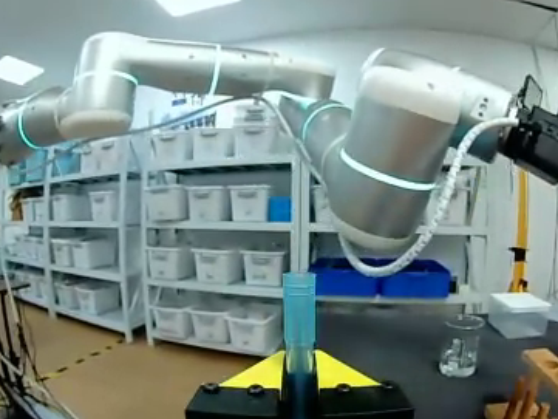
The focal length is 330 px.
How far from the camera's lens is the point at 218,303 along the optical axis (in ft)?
7.770

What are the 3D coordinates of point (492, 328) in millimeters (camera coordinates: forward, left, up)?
(548, -449, -245)

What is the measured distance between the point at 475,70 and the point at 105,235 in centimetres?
369.2

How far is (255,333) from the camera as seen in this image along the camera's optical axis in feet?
6.489

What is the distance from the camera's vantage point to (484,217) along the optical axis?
6.524ft

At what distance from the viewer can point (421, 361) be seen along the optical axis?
1.475 feet

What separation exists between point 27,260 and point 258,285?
9.243 feet

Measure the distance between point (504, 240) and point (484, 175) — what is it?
0.598 metres

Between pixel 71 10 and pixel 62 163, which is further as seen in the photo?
pixel 62 163

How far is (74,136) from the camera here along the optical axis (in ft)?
1.575

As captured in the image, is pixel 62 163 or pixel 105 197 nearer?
pixel 105 197

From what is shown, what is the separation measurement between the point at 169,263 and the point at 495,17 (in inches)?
124.41

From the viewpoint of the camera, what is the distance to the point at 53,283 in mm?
2688

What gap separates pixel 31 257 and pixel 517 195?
4.681 m

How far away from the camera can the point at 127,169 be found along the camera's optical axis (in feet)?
7.885

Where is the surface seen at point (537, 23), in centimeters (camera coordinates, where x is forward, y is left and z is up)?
(170.5, -204.3, 159.7)

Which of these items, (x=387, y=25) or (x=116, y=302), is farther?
(x=116, y=302)

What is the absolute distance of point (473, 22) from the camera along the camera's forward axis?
6.571 feet

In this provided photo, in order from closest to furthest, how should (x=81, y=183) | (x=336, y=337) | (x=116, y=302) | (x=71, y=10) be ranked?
1. (x=336, y=337)
2. (x=71, y=10)
3. (x=116, y=302)
4. (x=81, y=183)

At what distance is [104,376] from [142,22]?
274.0cm

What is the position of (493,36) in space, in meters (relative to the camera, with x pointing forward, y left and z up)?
(2.099, -1.821, 1.574)

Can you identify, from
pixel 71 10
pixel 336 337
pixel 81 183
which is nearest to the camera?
pixel 336 337

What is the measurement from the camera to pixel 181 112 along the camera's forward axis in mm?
2832
